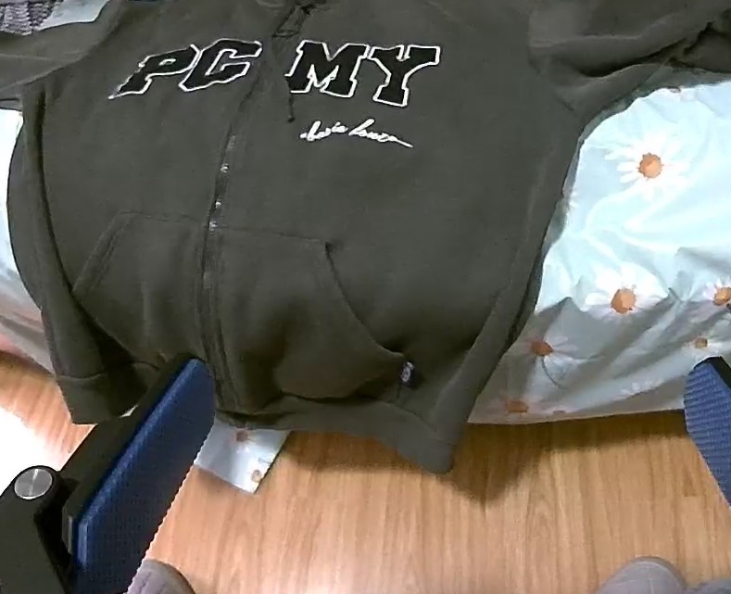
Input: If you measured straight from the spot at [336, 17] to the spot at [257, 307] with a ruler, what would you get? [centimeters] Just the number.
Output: 35.5
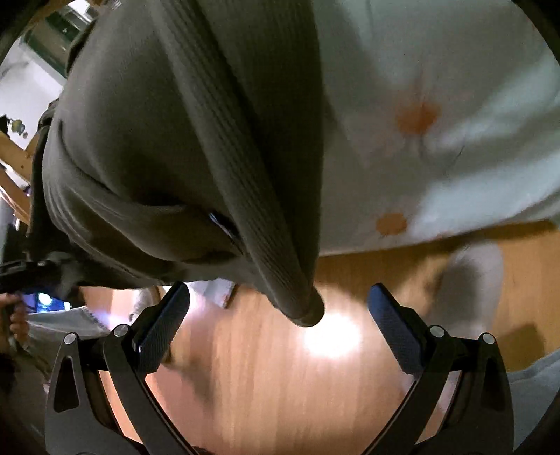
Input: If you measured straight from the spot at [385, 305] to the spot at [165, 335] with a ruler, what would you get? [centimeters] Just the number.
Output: 10.5
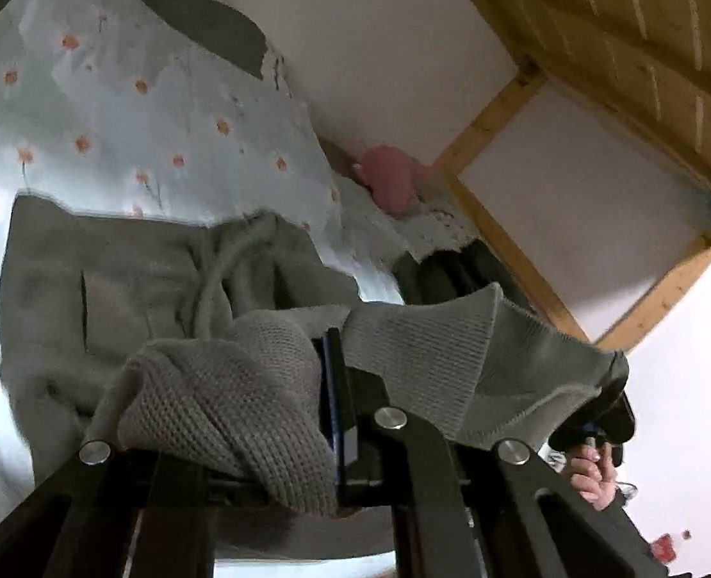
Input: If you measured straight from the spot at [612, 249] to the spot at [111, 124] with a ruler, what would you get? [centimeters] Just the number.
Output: 160.7
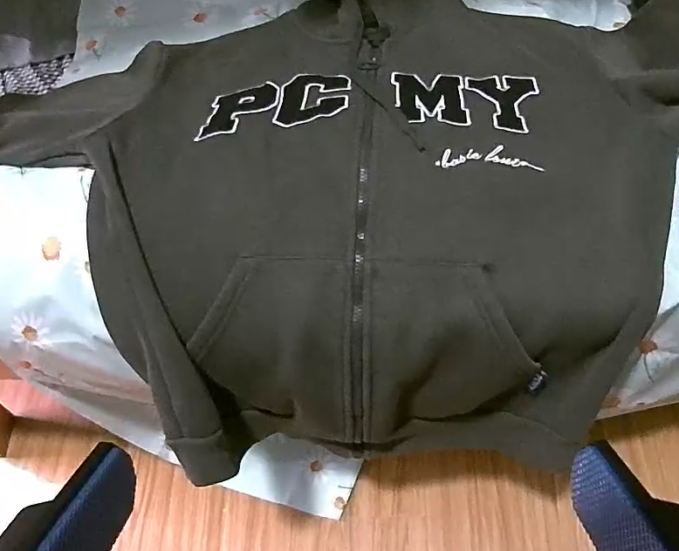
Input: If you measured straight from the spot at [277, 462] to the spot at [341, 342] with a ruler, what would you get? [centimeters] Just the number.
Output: 42.8
